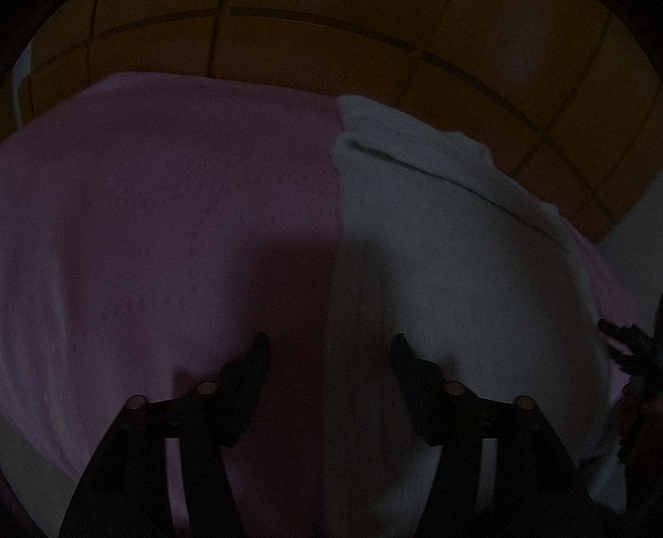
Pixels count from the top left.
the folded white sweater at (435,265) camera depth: 0.168 metres
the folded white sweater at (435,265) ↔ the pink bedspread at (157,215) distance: 0.183 metres
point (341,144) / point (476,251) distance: 0.154 metres
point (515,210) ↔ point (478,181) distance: 0.070 metres
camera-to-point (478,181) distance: 0.250 metres
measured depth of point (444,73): 0.323 metres
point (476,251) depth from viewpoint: 0.195 metres
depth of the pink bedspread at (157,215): 0.122 metres
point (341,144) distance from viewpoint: 0.213 metres
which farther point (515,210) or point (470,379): Point (515,210)
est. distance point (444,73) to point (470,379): 0.484 metres
